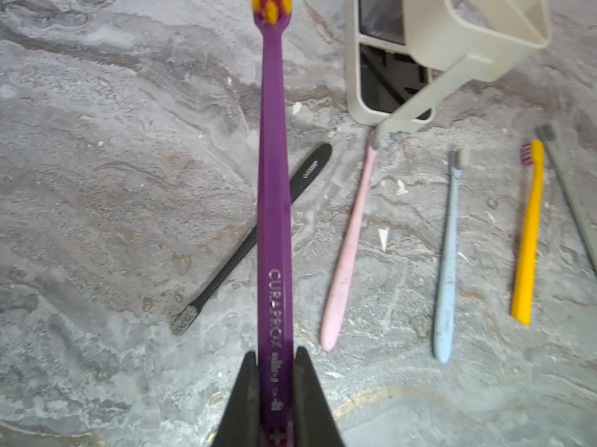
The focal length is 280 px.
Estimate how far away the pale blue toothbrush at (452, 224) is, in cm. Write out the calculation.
True span ≈ 17.9 cm
Edge pixels: (441, 362), (458, 150)
Apparent span = √((458 − 441)² + (362 − 150)²) = 213 px
Distance = focal length × true span / apparent span = 280 × 17.9 / 213 = 23.5 cm
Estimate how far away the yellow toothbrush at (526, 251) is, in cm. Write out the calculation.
True span ≈ 17.5 cm
Edge pixels: (522, 322), (533, 140)
Apparent span = √((533 − 522)² + (322 − 140)²) = 182 px
Distance = focal length × true span / apparent span = 280 × 17.5 / 182 = 26.9 cm
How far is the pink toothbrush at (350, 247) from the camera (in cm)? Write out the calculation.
True span ≈ 16.6 cm
Edge pixels: (325, 349), (376, 144)
Apparent span = √((376 − 325)² + (349 − 144)²) = 211 px
Distance = focal length × true span / apparent span = 280 × 16.6 / 211 = 22.0 cm
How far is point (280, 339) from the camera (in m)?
0.082
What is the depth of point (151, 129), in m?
0.220
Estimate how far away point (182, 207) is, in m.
0.214
